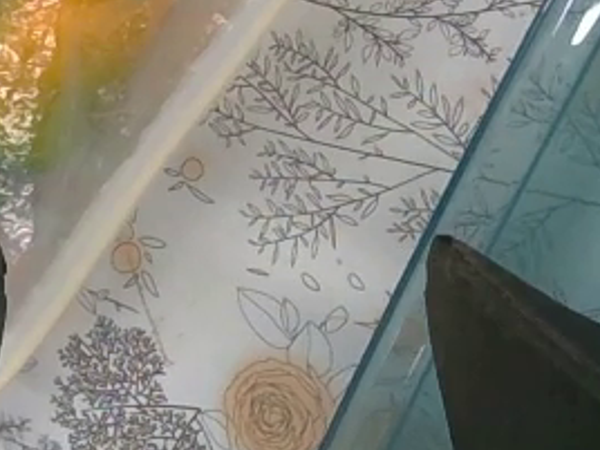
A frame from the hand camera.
farther from lens, the surface at [471, 357] or the surface at [538, 173] ... the surface at [538, 173]
depth of the surface at [180, 177] ... 30.8 cm
the surface at [489, 27] distance from viewpoint ... 26.6 cm
the surface at [422, 446] distance from viewpoint ... 28.2 cm
the surface at [381, 419] z distance from camera ... 21.1 cm
distance from the surface at [422, 446] to the surface at [489, 27] ... 13.0 cm
